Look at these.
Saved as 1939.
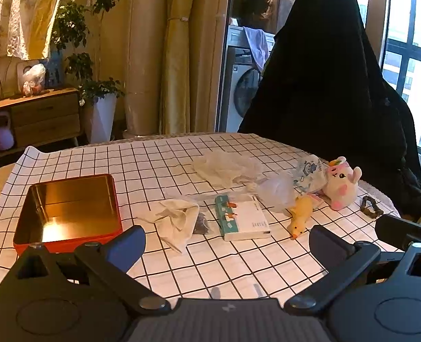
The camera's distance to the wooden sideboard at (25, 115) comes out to 140 cm.
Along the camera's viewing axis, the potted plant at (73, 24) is 138 cm out.
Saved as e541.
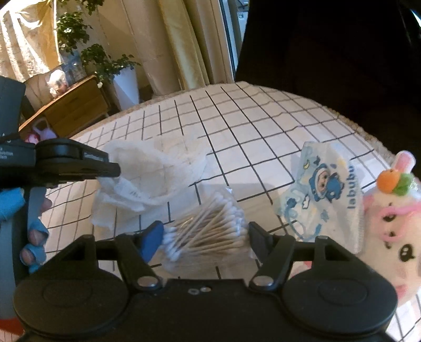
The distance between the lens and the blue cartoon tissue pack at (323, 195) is 15 cm.
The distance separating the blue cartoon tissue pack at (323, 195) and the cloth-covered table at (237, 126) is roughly 20 cm.
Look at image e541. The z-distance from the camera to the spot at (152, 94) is 168 cm.
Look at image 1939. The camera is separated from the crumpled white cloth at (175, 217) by 45 cm.
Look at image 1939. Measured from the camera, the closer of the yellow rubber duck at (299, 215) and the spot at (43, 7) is the yellow rubber duck at (299, 215).
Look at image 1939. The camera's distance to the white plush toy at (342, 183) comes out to 52 cm.
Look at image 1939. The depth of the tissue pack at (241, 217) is 47 cm.
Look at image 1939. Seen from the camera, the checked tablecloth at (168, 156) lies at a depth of 73 cm.
